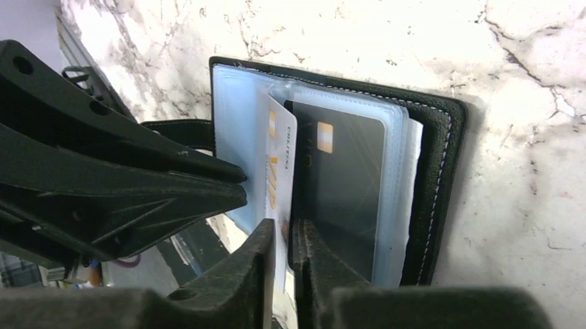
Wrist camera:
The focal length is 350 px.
how much further forward from the jaw tips to the black VIP credit card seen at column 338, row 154
[cm] Round it. Spell it out. -> One centimetre
Fingertips to the card holder seen at column 439, row 112: how far in cm? Round it. Spell it out. -> Eight centimetres
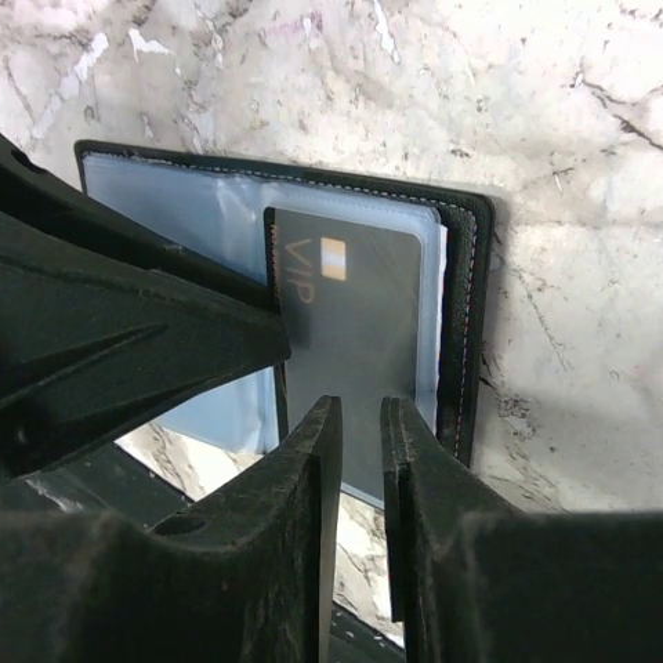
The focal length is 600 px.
how much further forward from the jaw tips to the black credit card
[cm] Round it. Spell it out. -> Four centimetres
